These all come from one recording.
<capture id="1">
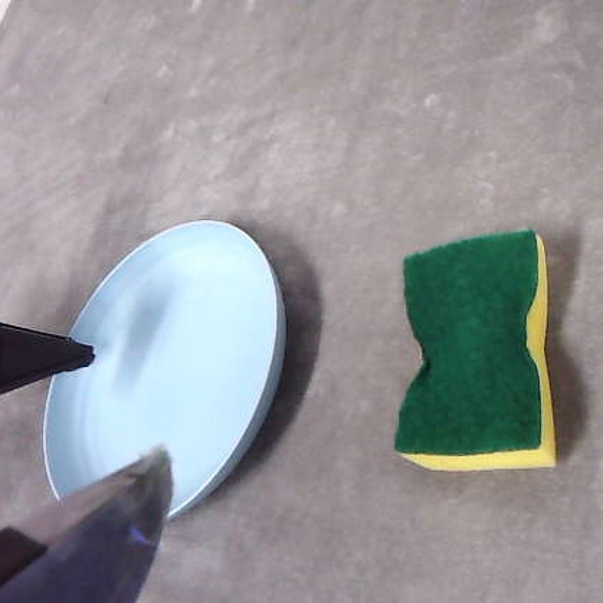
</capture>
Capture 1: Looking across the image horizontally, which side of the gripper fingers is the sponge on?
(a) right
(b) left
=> a
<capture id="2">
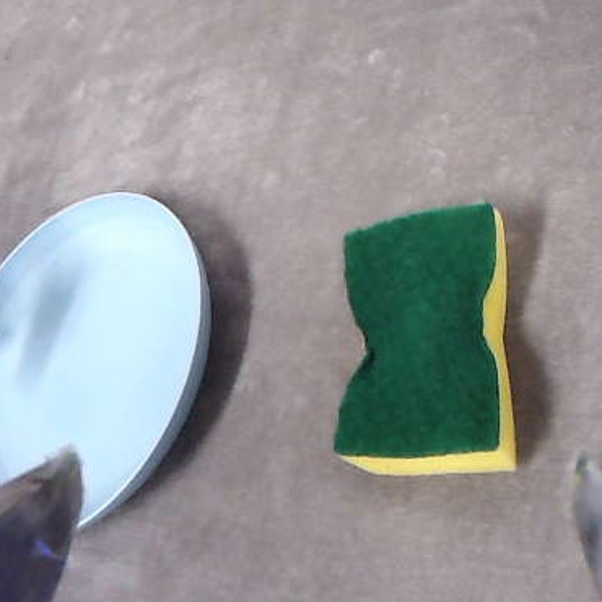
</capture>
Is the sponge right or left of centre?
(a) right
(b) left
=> a
